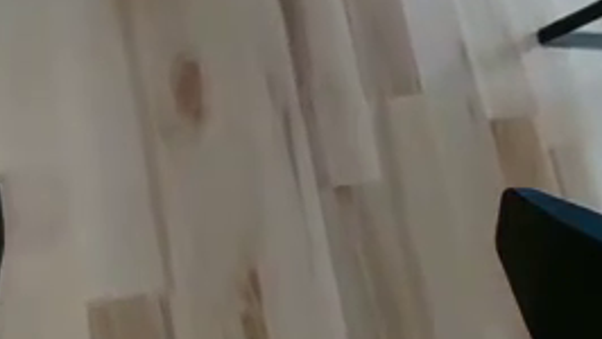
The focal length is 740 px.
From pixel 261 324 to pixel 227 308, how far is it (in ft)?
0.064

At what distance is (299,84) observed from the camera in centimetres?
41.9

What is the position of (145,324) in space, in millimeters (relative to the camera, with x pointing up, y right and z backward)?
(-72, -73, -345)

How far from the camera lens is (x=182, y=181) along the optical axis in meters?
0.370

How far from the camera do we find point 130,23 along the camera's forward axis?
0.376 m

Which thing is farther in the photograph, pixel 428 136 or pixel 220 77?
pixel 428 136

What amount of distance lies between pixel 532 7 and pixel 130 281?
345mm

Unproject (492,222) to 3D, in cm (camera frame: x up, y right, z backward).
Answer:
(-3.0, 11.2, -46.2)

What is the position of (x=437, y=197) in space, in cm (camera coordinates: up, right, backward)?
(-1.5, 7.8, -44.7)

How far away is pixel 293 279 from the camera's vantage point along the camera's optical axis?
38.8 centimetres

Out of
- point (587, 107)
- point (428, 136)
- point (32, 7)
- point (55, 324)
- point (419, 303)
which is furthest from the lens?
point (587, 107)

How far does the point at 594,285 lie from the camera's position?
9.3 cm

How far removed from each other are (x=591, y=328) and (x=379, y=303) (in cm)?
32.0

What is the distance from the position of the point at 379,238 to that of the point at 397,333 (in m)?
0.050

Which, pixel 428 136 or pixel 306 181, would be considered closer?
pixel 306 181

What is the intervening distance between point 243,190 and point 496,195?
0.556ft

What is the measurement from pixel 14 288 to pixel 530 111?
1.124ft

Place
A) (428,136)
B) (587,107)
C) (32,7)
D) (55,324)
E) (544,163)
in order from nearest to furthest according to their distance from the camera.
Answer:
(55,324) → (32,7) → (428,136) → (544,163) → (587,107)

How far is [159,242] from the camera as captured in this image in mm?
357

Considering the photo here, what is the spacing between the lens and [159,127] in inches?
14.59

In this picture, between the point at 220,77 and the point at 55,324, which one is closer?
the point at 55,324

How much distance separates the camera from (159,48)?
0.381 m

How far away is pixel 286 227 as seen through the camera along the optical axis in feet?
1.292
